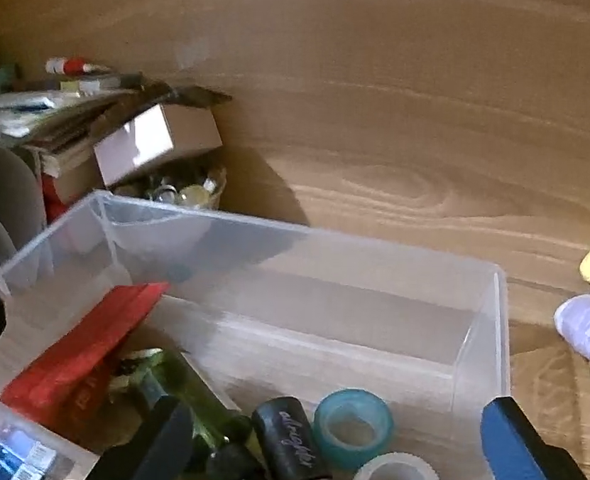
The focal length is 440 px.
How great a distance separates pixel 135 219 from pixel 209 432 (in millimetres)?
155

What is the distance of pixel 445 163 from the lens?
294 mm

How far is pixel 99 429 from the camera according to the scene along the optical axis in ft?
0.659

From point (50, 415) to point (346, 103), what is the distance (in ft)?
0.878

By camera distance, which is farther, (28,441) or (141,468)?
(28,441)

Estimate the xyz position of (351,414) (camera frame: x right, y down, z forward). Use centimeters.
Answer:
(2.6, 8.3, 19.7)

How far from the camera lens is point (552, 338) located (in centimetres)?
26.0

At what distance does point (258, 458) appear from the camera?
0.578 feet

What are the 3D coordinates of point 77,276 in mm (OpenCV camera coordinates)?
(-143, 20, 261)

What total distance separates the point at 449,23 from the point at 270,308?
8.53 inches

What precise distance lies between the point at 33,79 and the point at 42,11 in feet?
0.258

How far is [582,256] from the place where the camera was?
27.9 cm

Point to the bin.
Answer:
[491, 388]

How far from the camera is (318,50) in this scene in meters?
0.290

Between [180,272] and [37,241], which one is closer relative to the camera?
[37,241]

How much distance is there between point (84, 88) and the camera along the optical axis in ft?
1.028

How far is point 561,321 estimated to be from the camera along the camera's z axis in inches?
8.50
